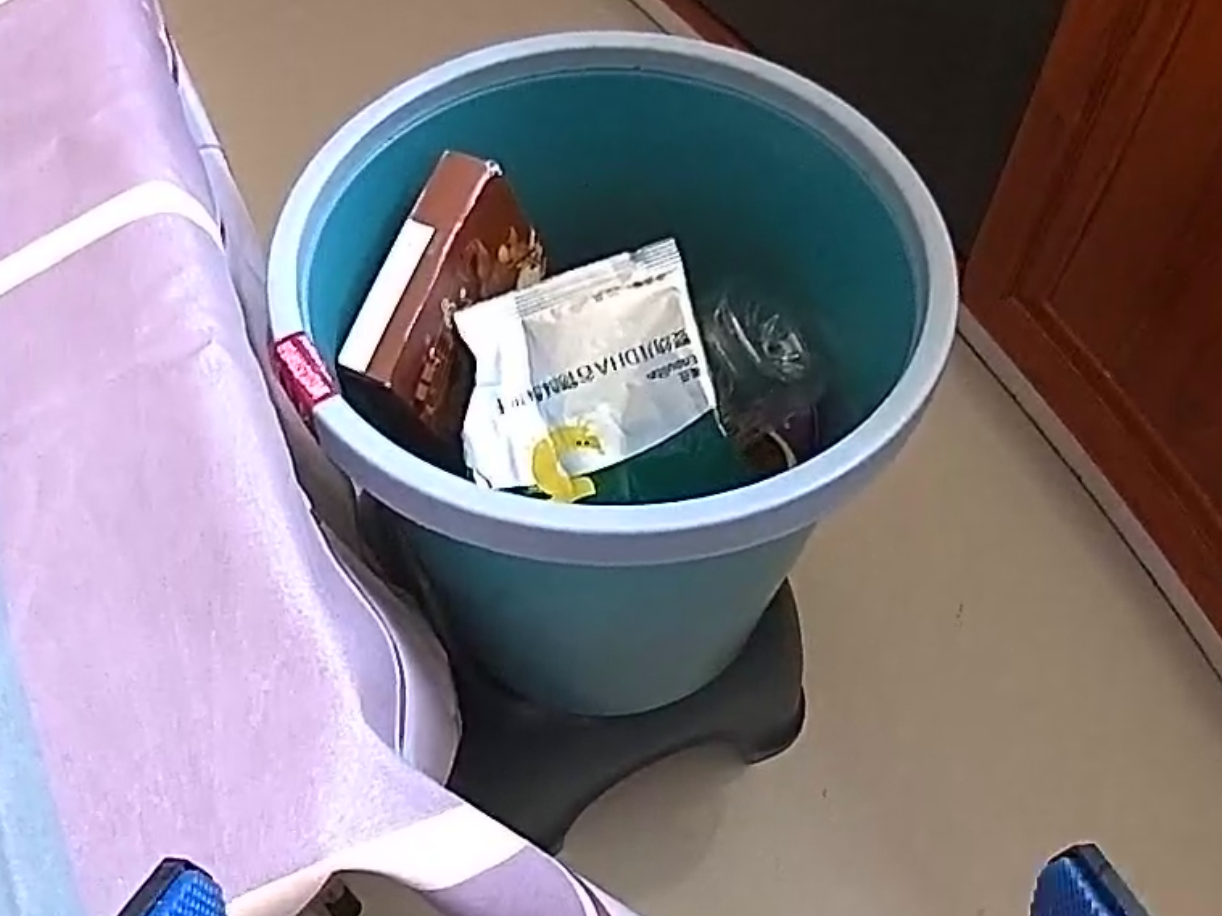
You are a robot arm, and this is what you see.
Give me the width of the white packet at 585,361, please. [millimeters] Digits only. 94
depth from camera for the teal trash bin
[millimeters] Digits only. 390
Where along the depth axis is the white packet at 585,361, counting from the camera? [millimeters] Digits only. 373
